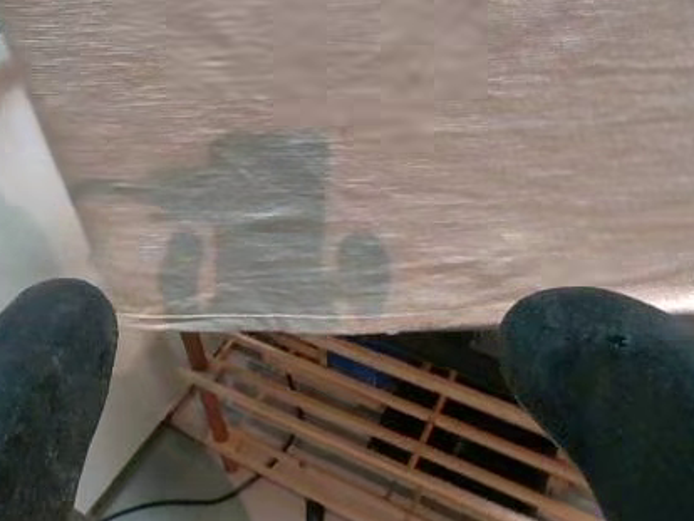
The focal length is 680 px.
Depth of the rack at (443, 469) from the viewer? A rough figure will do.
Answer: Its depth is about 79 cm.
If I'm looking through this camera, how far away is the sheet at (408, 52)? A rough figure will do.
Answer: Its depth is about 25 cm.
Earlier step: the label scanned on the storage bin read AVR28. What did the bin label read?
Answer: AVR28
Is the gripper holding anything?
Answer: No, there is nothing held between its two dark fingers.
Give me the range from the camera to pixel (131, 170). A rough figure will do.
Answer: It's about 30 cm away.
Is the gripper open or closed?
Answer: It is open.
Which is closest to the camera between pixel (282, 79) and pixel (274, 190)?
Answer: Pixel (282, 79), it seems.
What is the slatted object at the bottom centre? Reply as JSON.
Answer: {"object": "wooden rack"}
